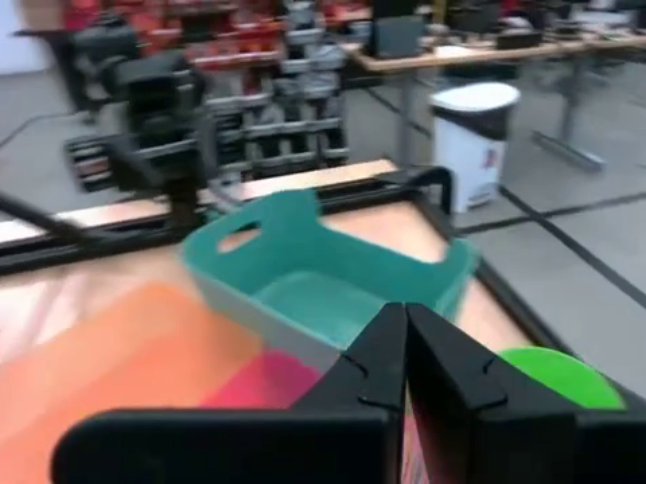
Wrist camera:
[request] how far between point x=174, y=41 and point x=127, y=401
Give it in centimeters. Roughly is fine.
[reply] Estimated: 202 centimeters.
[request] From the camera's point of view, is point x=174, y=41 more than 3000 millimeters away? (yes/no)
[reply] no
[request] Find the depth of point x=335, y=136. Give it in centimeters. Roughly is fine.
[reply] I'd estimate 239 centimeters.
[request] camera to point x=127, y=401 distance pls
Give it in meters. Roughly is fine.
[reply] It's roughly 0.45 meters from the lens.
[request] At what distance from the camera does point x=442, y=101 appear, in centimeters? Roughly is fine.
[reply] It's 211 centimeters away.
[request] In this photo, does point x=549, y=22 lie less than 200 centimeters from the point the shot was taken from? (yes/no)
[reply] no
